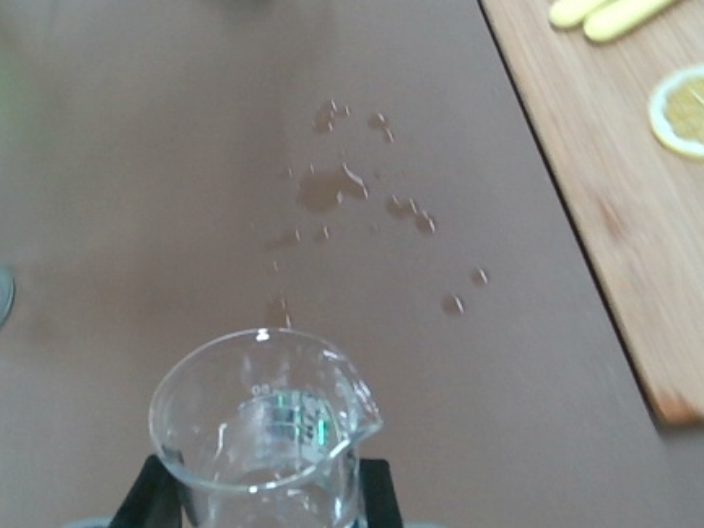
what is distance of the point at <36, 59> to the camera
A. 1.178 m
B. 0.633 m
B
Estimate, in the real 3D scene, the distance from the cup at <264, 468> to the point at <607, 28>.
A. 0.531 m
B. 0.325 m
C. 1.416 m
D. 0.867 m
B
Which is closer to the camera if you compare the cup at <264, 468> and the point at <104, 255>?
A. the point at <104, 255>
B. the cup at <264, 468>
B
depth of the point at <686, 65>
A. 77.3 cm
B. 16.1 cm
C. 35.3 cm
C
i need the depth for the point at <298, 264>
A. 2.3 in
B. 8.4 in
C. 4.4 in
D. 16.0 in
D
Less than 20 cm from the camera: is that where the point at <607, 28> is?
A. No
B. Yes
A
